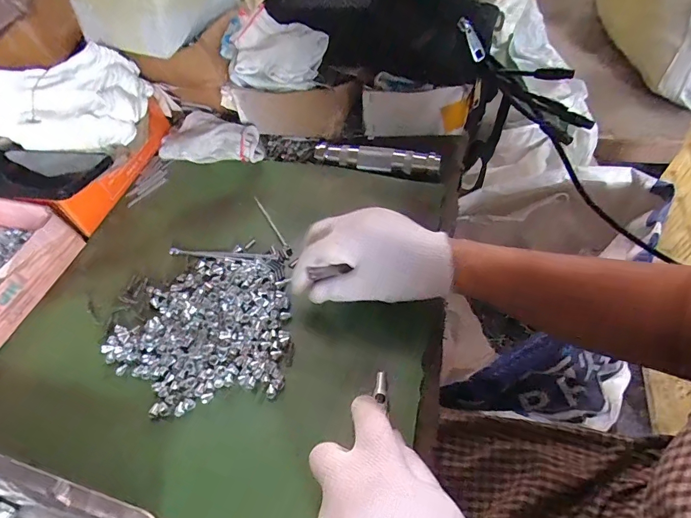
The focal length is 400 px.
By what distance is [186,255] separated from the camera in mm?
397

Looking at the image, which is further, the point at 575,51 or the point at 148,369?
the point at 575,51

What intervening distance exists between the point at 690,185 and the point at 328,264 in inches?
30.53

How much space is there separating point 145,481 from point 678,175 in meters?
0.91

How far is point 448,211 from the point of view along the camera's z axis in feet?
1.37

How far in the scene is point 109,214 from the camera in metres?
0.43

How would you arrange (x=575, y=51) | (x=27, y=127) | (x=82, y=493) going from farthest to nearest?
(x=575, y=51)
(x=27, y=127)
(x=82, y=493)

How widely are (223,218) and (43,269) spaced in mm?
169

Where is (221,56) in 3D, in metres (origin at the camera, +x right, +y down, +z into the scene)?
(-0.140, -0.229, 0.453)

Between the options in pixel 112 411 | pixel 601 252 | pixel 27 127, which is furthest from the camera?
pixel 601 252

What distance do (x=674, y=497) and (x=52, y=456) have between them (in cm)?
39.4

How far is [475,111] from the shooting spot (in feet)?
1.56

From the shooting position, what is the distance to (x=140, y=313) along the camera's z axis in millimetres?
360

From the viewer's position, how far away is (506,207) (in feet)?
2.02

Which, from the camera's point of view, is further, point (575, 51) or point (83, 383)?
point (575, 51)

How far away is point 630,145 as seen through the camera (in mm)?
1041

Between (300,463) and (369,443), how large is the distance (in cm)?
8.4

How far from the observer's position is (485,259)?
310 millimetres

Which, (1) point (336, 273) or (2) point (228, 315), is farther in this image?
(2) point (228, 315)

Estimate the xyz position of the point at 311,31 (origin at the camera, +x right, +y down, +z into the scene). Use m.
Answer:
(-0.037, -0.247, 0.434)

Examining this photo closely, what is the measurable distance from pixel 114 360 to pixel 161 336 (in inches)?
1.66

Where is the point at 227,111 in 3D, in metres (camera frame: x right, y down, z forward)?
(-0.147, -0.185, 0.503)

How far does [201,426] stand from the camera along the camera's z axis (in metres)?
0.30
